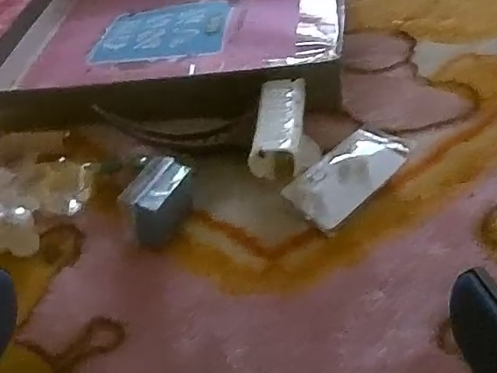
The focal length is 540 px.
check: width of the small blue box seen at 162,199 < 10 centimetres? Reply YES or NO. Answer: YES
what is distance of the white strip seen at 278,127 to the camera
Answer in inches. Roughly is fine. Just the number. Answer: 12
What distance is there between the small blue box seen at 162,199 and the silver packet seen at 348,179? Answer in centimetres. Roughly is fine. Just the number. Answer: 10
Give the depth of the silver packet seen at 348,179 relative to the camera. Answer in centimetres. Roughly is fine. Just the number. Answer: 29
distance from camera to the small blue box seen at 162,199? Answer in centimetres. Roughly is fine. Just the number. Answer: 28
